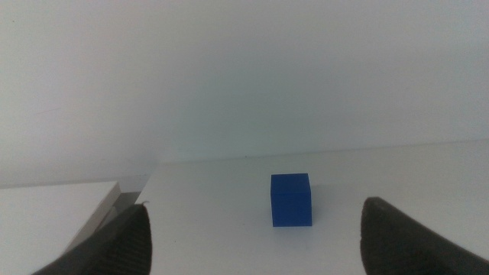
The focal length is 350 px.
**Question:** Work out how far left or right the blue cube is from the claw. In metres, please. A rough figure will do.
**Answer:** Right: 0.06 m.

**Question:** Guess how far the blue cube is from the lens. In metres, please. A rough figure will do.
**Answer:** 0.44 m.

